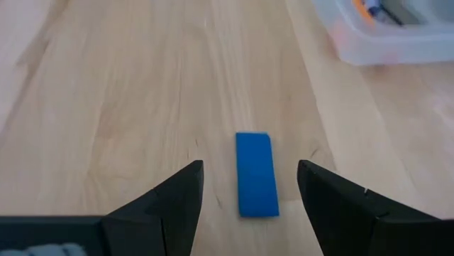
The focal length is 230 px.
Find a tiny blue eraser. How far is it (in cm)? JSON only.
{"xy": [256, 174], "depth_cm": 12.6}
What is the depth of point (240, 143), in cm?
13.6
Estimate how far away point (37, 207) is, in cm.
11.0
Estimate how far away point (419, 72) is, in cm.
18.9
